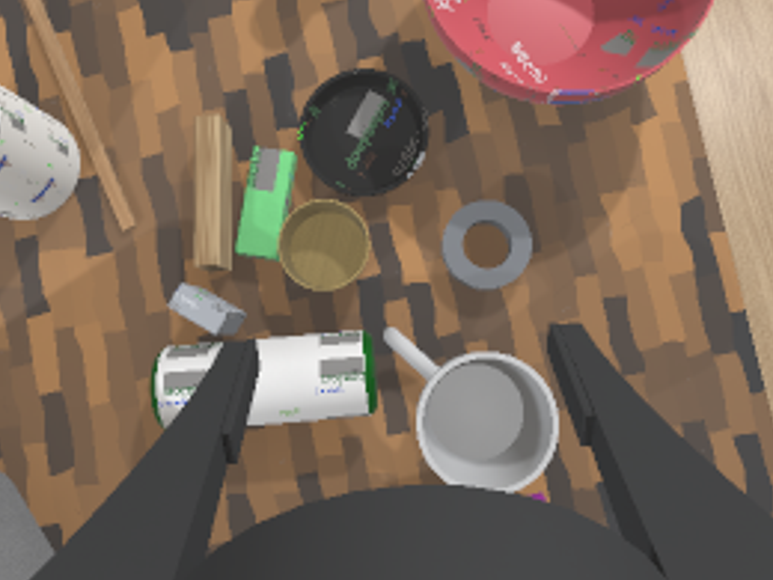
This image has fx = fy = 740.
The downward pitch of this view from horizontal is 86 degrees.
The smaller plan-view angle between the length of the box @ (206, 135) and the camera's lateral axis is 89 degrees.
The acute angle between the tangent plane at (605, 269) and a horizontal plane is 0 degrees.
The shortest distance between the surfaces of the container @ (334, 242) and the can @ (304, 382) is 1.1 inches.
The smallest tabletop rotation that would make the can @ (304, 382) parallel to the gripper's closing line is 2 degrees.
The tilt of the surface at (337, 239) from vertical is 90 degrees.
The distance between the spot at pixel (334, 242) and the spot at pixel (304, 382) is 4.0 inches.
